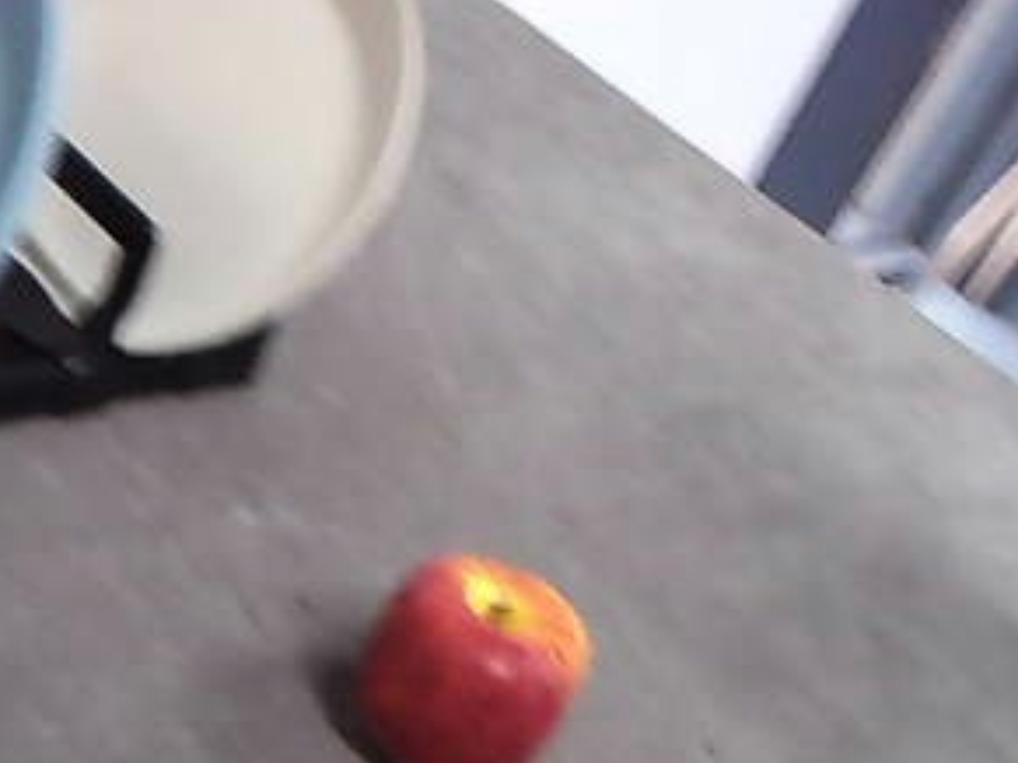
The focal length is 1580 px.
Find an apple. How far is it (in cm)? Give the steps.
Location: (477, 652)
Endpoints: (378, 619), (556, 723)
Apparent size = √((556 - 378)² + (723 - 619)²) = 206 px
Actual size ≈ 6.6 cm
Distance from the camera = focal length × actual size / apparent size = 1580 × 6.6 / 206 = 50.6 cm
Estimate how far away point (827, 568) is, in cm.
73.5
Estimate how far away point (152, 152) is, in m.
0.64
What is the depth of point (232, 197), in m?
0.62
